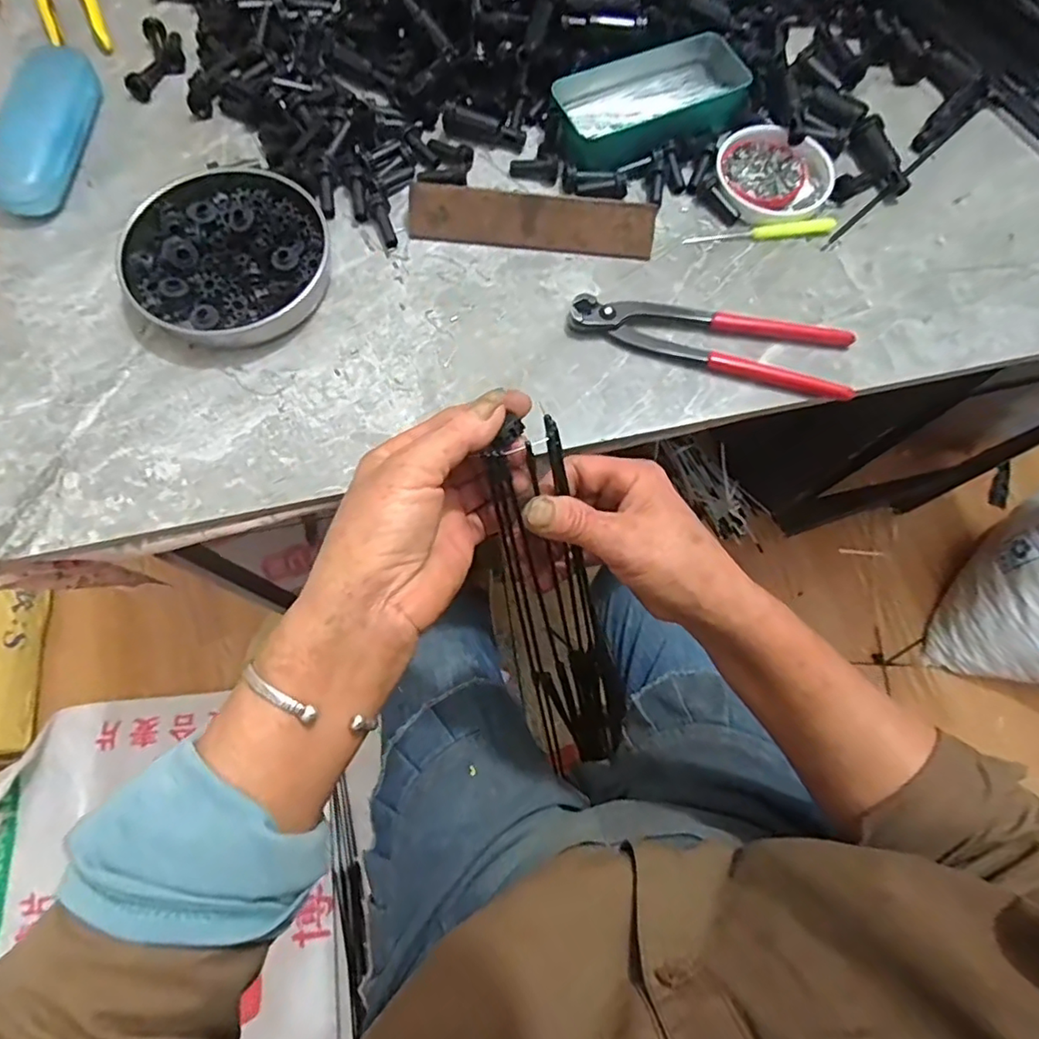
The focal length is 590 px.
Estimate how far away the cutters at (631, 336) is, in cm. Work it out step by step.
Edge pixels: (570, 306), (849, 347)
Actual span parallel to the image plane ≈ 19.6 cm
Span in the image = √((849 - 570)² + (347 - 306)²) = 282 px
Depth = focal length · actual span / span in the image = 590 · 19.6 / 282 = 41.0 cm
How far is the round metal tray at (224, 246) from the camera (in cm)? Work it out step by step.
Edge pixels: (117, 260), (330, 260)
Actual span parallel to the image plane ≈ 15.1 cm
Span in the image = 330 - 117 = 213 px
Depth = focal length · actual span / span in the image = 590 · 15.1 / 213 = 41.8 cm
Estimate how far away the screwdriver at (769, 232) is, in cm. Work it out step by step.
Edge pixels: (684, 244), (837, 224)
Actual span parallel to the image plane ≈ 11.7 cm
Span in the image = √((837 - 684)² + (244 - 224)²) = 154 px
Depth = focal length · actual span / span in the image = 590 · 11.7 / 154 = 44.8 cm
